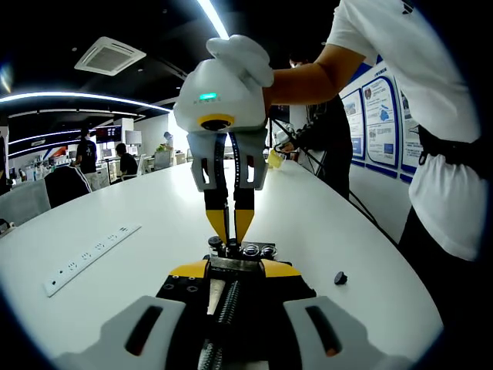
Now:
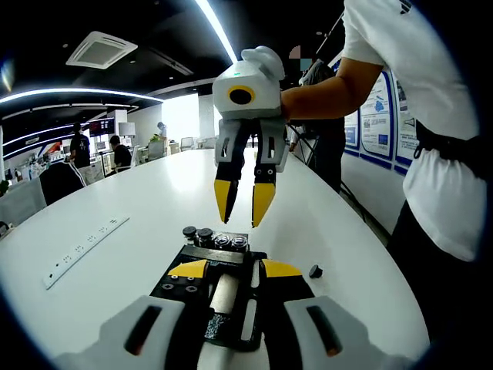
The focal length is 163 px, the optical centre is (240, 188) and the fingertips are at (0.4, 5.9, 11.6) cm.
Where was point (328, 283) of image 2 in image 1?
[349, 288]
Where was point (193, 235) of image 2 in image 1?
[219, 245]
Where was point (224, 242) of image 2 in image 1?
[253, 252]
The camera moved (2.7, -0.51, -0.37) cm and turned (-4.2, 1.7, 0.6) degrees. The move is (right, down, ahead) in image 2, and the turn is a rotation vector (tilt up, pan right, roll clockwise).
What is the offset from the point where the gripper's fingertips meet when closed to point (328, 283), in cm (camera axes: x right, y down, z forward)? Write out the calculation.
Match in image 1: (349, 288)
Lens distortion: too large to triangulate
Depth by eye: about 17.0 cm
Right of the camera: about 11.8 cm
Down from the camera: about 12.9 cm
Offset = (right, down, depth) - fingertips = (11.8, 12.9, 17.0) - (0.4, 5.9, 11.6) = (11.4, 7.0, 5.4) cm
Between the fingers? no
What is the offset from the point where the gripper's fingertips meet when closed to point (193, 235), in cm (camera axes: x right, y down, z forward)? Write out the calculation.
Match in image 1: (219, 245)
Lens distortion: too large to triangulate
Depth by eye: about 19.6 cm
Right of the camera: about -6.0 cm
Down from the camera: about 6.0 cm
Offset = (right, down, depth) - fingertips = (-6.0, 6.0, 19.6) - (0.4, 5.9, 11.6) = (-6.4, 0.1, 8.0) cm
Between the fingers? no
